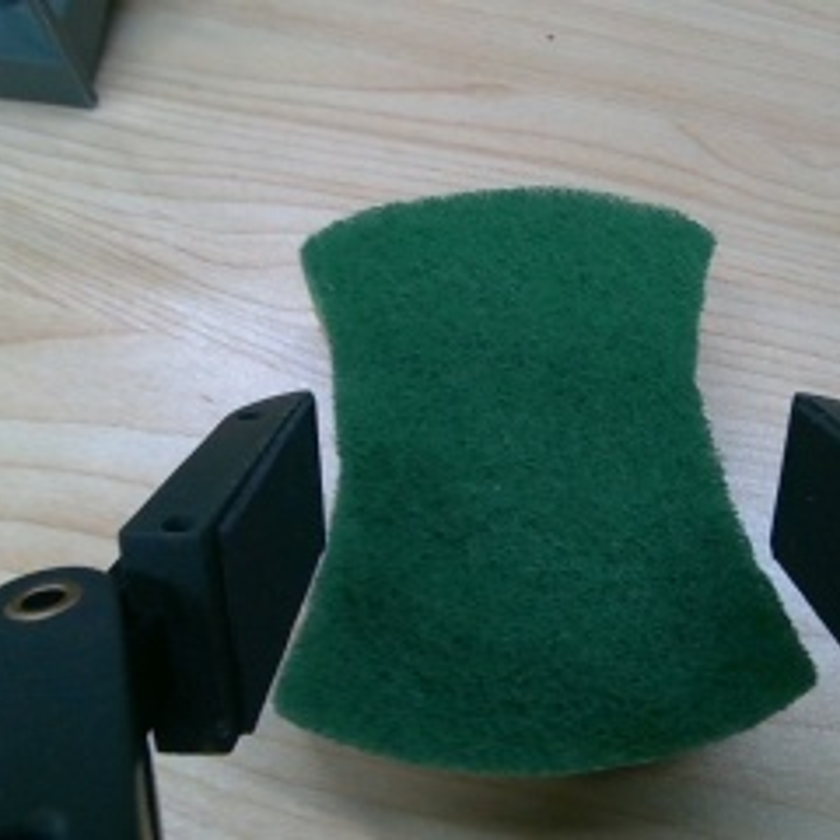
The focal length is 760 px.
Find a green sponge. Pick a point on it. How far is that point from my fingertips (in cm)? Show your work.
Where the fingertips would meet: at (548, 463), depth ≈ 11.2 cm
Green sponge: at (547, 635), depth ≈ 10.7 cm
Forward = object depth − fingertip depth = 10.7 − 11.2 = -0.5 cm
Right of the fingertips ≈ -0.1 cm
Down from the fingertips ≈ 2.4 cm
Straight-line distance = √(forward² + right² + down²) = √((-0.5)² + (-0.1)² + 2.4²) = 2.5 cm
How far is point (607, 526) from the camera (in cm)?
11.3
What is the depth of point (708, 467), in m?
0.111
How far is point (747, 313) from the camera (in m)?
0.167
